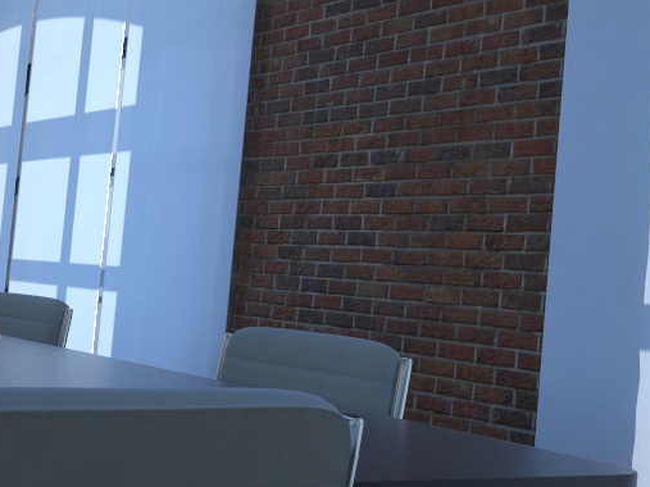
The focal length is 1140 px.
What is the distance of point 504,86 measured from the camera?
4070 mm

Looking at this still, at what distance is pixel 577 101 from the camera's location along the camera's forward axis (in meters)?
3.71

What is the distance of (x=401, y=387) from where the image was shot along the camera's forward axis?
7.12ft

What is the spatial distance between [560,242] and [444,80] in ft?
2.99

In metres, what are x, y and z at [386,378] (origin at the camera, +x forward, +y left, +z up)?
(2.18, -0.12, -0.26)

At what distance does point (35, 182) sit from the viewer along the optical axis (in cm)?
691

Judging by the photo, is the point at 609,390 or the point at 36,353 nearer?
the point at 36,353

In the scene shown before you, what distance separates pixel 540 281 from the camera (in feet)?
12.7

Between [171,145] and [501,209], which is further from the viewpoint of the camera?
[171,145]

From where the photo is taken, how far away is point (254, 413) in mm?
819

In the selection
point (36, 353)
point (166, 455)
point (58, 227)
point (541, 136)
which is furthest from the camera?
point (58, 227)

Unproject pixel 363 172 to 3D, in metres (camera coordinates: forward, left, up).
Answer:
(4.62, -0.15, 0.29)

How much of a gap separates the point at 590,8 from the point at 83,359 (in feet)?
6.85

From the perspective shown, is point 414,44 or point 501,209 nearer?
point 501,209

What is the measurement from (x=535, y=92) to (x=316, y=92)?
4.04 ft

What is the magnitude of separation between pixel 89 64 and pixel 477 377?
11.3 ft

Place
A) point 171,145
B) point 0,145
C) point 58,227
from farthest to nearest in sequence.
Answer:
point 0,145, point 58,227, point 171,145

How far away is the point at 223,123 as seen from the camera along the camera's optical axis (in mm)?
5320

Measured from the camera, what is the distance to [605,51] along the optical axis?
3.65 metres

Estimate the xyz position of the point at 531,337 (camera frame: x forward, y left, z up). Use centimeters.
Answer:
(386, -69, -31)

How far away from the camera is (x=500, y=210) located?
4026mm

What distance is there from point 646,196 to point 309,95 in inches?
73.5

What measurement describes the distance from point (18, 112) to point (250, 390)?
672cm
